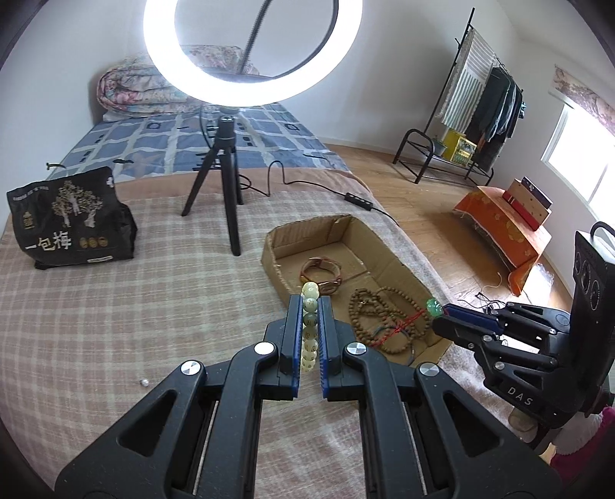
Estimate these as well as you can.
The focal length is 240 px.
point (288, 443) observed depth: 18 cm
point (459, 208)/point (135, 94) closer to camera: Point (135, 94)
camera range to point (251, 241): 38 cm
camera range to point (452, 208): 160 cm
point (166, 67) camera depth: 16 cm
sensor-to-point (442, 226) distance: 133 cm
